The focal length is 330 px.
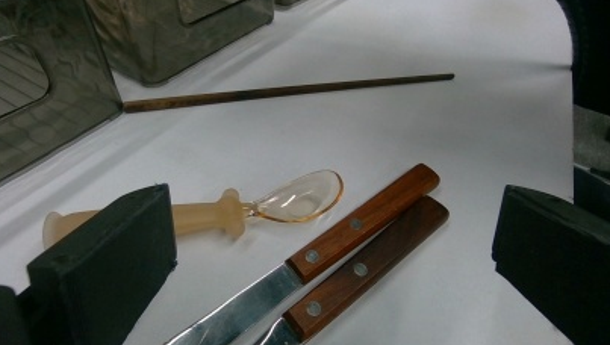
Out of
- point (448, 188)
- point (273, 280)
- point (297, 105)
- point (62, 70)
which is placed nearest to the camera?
point (273, 280)

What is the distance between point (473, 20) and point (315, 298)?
37.6 centimetres

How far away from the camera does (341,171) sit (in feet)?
0.636

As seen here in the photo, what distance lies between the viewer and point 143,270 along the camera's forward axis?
7.2 centimetres

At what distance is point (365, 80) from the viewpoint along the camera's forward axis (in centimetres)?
25.9

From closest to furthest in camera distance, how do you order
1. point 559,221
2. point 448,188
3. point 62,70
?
point 559,221, point 62,70, point 448,188

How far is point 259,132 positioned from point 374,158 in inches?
2.92

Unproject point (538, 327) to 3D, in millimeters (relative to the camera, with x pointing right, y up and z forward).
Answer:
(102, -68, 142)

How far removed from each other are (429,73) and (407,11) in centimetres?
13.1

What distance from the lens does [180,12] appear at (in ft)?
0.705

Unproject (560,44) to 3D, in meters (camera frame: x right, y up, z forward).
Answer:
(0.273, 0.137, 0.349)

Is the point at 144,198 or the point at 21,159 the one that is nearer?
the point at 144,198

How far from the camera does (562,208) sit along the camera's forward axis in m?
0.072

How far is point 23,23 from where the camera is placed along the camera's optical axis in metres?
0.140

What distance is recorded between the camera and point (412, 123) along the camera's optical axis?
0.761 ft

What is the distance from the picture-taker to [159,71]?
222 mm

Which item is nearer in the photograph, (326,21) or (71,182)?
(71,182)

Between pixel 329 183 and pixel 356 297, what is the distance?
0.067 metres

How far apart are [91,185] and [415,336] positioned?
0.171m

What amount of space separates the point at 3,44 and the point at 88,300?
0.144 metres

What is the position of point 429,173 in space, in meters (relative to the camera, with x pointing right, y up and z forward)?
(0.070, 0.000, 0.184)

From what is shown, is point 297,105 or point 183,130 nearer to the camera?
point 183,130

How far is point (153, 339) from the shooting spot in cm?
12.4
